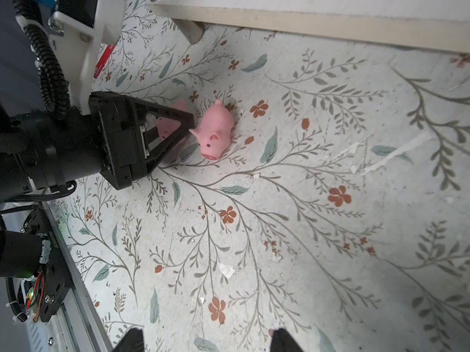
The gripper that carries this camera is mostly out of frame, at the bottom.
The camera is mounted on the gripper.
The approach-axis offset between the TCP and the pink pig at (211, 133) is 6.2 in.
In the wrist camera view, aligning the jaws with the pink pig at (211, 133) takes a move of 0.2 in right and 1.5 in up.
